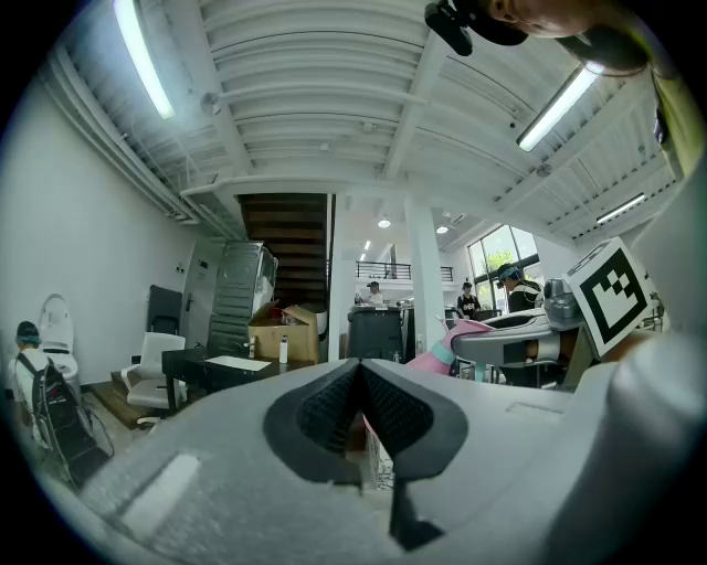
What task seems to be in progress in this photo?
Unclear; possibly operating a hand-held gripper.
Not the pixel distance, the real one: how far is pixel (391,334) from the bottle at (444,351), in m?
1.57 m
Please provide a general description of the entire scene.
The photo shows a bright indoor workspace with white walls, a white corrugated ceiling and long strip lights, seen through a wide fisheye lens. A dark desk, a white chair, a cardboard box and a dark staircase are visible in the background, and several people are present. A grey and black gripper fills the foreground, and a black and white square marker is on the right.
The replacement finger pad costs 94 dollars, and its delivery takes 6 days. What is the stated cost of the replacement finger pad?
The replacement finger pad costs 94 dollars.
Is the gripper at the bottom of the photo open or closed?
It appears partly open.
